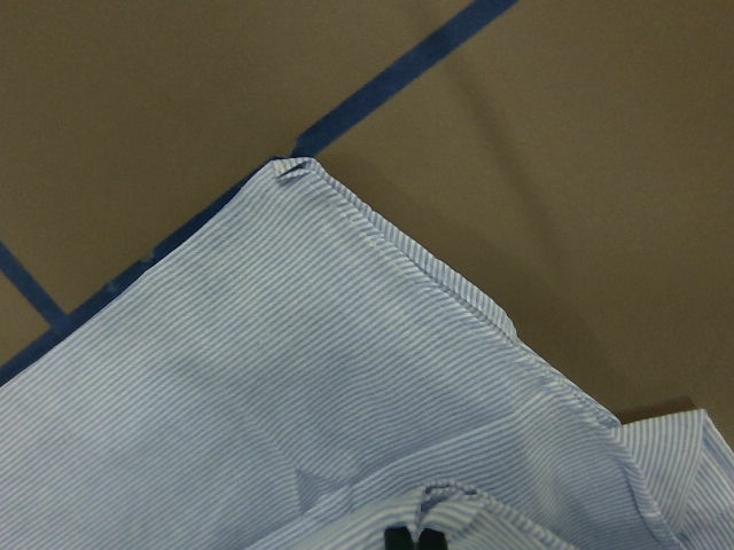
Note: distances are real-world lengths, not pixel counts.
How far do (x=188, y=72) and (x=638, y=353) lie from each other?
0.216 m

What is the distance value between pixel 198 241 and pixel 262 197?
0.033m

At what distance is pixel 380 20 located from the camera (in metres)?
0.200

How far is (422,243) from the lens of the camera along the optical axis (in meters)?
0.219

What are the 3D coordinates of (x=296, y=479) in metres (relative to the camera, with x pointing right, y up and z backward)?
(-0.032, -0.093, -0.238)

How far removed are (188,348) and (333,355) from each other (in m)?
0.063

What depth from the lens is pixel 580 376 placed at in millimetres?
226

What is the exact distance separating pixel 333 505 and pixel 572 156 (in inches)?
7.08

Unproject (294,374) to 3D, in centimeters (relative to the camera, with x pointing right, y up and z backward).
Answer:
(-3.1, -4.3, -22.4)

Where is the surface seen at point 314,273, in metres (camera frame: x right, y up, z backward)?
(-0.022, 0.000, -0.213)

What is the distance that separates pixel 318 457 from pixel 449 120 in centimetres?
15.3

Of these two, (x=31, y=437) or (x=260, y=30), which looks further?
(x=31, y=437)

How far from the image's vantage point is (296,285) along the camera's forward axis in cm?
21.5

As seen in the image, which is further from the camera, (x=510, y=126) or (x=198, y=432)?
(x=198, y=432)

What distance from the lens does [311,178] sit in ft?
0.669

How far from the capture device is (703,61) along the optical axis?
0.196 metres

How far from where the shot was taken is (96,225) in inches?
8.95

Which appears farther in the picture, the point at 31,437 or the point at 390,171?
the point at 31,437

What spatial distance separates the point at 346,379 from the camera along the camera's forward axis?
222mm

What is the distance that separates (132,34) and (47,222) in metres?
0.088

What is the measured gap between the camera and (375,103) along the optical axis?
0.207 meters
